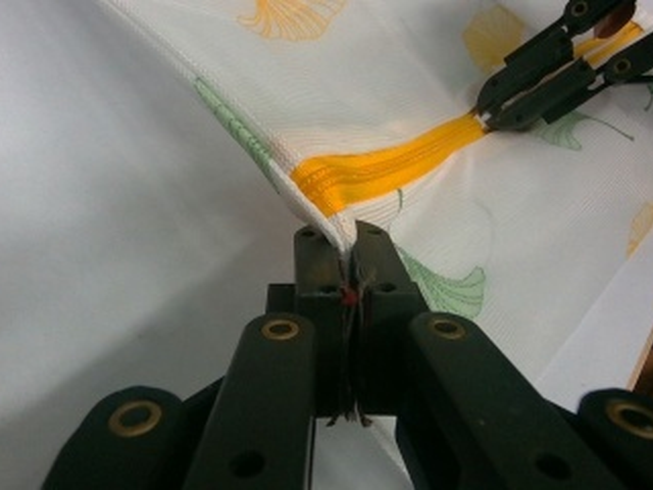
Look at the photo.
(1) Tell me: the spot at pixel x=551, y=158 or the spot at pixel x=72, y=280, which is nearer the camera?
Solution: spot at pixel x=72, y=280
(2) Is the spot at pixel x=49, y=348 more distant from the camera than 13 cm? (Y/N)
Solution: N.
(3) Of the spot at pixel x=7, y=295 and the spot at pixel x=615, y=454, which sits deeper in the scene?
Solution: spot at pixel x=7, y=295
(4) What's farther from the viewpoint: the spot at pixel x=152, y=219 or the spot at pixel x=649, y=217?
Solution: spot at pixel x=649, y=217
